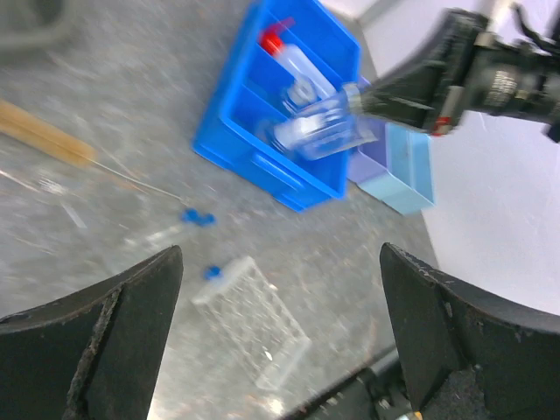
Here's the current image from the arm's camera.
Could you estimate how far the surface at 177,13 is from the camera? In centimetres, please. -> ~47.9 centimetres
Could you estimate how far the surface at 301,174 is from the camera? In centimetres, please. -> ~42.3 centimetres
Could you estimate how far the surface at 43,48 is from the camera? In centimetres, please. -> ~35.0 centimetres
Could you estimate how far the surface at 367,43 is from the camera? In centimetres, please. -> ~86.3 centimetres
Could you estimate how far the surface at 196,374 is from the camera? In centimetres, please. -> ~35.7 centimetres
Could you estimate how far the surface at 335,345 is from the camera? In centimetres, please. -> ~49.3 centimetres
